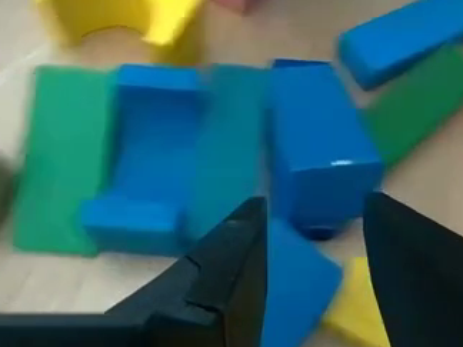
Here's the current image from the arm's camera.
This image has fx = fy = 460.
Question: In the direction the gripper is pointing, how far off is the blue blocks at 316,159? Tell me briefly.
Answer: 3.5 centimetres or so.

Question: how much left or right till im lined up with the blue blocks at 316,159
Tell me briefly.
Answer: That's 0.5 centimetres to the right.

